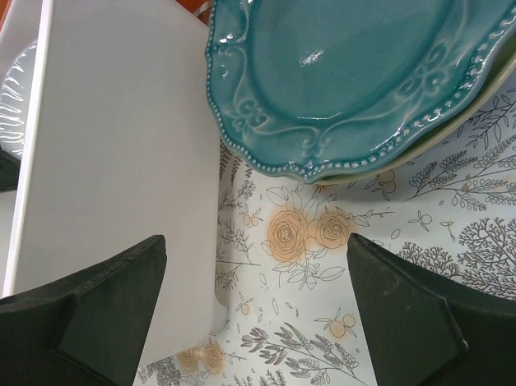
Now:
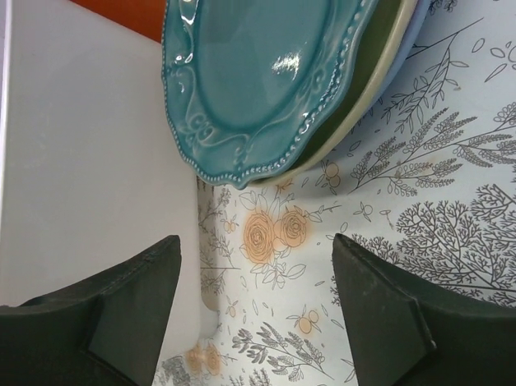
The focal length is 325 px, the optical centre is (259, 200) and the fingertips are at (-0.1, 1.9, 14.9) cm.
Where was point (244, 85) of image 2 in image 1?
[315, 76]
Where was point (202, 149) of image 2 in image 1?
[255, 137]
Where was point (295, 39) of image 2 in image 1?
[395, 36]
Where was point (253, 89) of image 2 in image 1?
[327, 81]
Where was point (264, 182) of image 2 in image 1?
[324, 180]
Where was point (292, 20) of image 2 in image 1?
[393, 17]
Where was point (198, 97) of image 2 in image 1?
[249, 81]
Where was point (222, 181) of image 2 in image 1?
[284, 173]
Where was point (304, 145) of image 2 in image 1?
[406, 147]
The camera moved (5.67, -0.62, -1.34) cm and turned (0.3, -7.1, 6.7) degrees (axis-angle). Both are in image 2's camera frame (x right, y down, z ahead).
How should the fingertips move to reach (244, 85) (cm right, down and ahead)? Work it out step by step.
Same point in image 1: (315, 76)
Lens distortion: small
Without the rotation = (315, 76) rotated by (-0.3, 7.1, -6.7) degrees = (342, 66)
Parallax in x = 342 - 244 = 98 px
Pixels from centre = 342 - 259 = 83 px
Depth = (focal length * move right - pixels from centre * move ahead) / parallax = (325 * 5.67 - 83 * (-1.34)) / 98 = (1842.75 - (-111.22)) / 98 = 1953.97 / 98 = 19.9 cm
Right of the camera = (x - centre x) * depth / focal length = (244 - 259) * 19.9 / 325 = -0.9 cm
Down from the camera = (y - centre y) * depth / focal length = (85 - 200) * 19.9 / 325 = -7.0 cm
Offset = (right, down, depth) - fingertips = (-0.9, -7.0, 19.9) - (-0.1, 1.9, 14.9) = (-0.8, -8.9, 5.0) cm
If I closed now, would that point be between the fingertips? no
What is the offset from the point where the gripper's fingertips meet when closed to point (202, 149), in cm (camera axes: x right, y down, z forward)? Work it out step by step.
Same point in image 1: (255, 137)
Lens distortion: small
Without the rotation = (255, 137) rotated by (-0.3, 7.1, -6.7) degrees = (288, 137)
Parallax in x = 288 - 202 = 86 px
Pixels from centre = 288 - 259 = 29 px
Depth = (focal length * move right - pixels from centre * move ahead) / parallax = (325 * 5.67 - 29 * (-1.34)) / 86 = (1842.75 - (-38.86)) / 86 = 1881.61 / 86 = 21.9 cm
Right of the camera = (x - centre x) * depth / focal length = (202 - 259) * 21.9 / 325 = -3.8 cm
Down from the camera = (y - centre y) * depth / focal length = (149 - 200) * 21.9 / 325 = -3.4 cm
Offset = (right, down, depth) - fingertips = (-3.8, -3.4, 21.9) - (-0.1, 1.9, 14.9) = (-3.7, -5.3, 7.0) cm
If I closed now, would that point be between the fingertips? no
